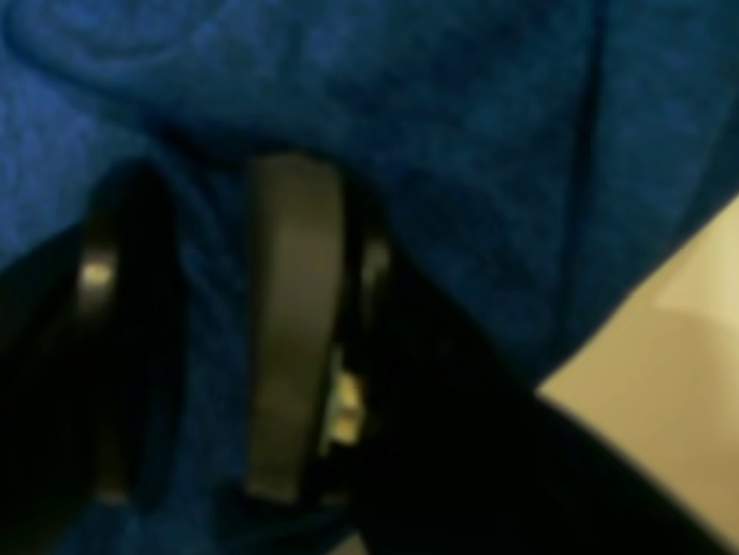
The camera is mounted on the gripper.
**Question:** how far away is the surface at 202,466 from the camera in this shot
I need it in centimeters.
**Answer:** 10.4

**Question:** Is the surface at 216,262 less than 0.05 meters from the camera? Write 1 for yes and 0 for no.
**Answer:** 0

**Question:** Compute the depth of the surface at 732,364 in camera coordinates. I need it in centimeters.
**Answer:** 11.1

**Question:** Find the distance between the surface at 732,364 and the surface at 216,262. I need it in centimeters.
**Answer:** 6.8

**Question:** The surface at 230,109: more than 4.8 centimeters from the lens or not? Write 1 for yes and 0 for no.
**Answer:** 1

